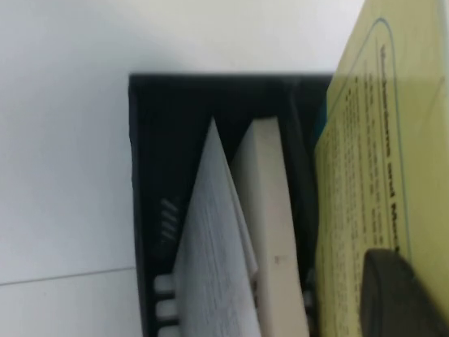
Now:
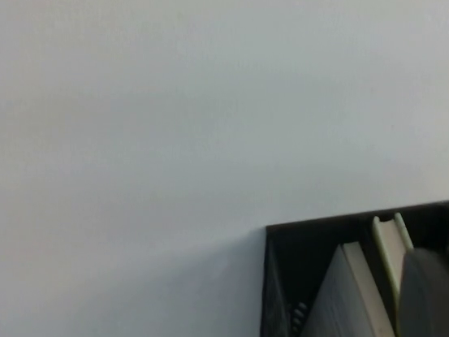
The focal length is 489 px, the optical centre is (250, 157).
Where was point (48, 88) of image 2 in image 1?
out of view
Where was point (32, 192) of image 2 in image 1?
out of view
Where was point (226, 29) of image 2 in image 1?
out of view
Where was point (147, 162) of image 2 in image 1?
out of view
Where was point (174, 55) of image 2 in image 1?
out of view
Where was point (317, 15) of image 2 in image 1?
out of view
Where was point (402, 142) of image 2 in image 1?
out of view
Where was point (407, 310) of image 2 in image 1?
on the gripper
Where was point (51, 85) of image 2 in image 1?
out of view
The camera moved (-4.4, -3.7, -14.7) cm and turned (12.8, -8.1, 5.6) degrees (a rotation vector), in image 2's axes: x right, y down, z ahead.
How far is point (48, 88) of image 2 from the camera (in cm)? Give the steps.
Same point in image 1: out of view, so can't triangulate
Estimated depth ≈ 28.0 cm
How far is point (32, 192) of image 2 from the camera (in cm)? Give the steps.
Same point in image 1: out of view, so can't triangulate
Estimated depth ≈ 32.8 cm
